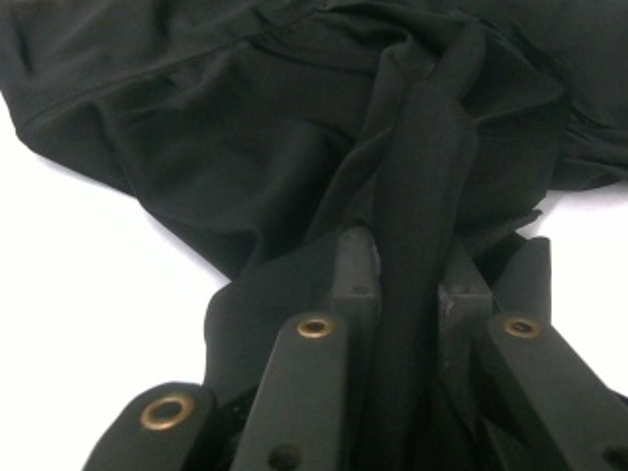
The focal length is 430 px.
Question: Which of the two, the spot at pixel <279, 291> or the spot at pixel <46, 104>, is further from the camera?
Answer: the spot at pixel <46, 104>

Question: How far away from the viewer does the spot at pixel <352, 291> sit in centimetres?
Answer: 8 centimetres

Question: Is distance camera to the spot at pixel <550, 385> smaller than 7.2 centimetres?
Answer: yes

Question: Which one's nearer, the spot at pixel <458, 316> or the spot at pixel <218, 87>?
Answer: the spot at pixel <458, 316>

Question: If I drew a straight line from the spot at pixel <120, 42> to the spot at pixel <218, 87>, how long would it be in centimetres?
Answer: 7 centimetres

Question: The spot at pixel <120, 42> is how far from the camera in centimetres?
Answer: 22 centimetres

